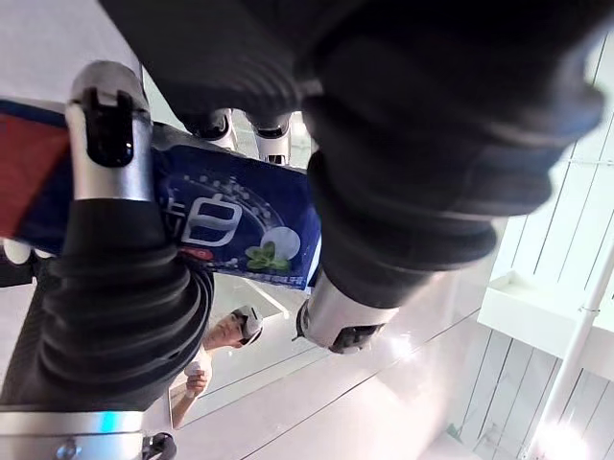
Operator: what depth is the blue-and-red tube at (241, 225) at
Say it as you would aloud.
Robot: ten centimetres
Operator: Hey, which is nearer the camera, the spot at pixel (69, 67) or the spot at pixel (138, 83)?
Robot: the spot at pixel (138, 83)
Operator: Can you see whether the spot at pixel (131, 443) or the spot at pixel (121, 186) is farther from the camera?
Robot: the spot at pixel (131, 443)
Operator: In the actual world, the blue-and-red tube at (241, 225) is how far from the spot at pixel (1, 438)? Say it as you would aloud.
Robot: nine centimetres
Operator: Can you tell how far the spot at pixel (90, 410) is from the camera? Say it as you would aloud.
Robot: eight centimetres
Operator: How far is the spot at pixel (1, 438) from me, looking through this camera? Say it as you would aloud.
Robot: eight centimetres
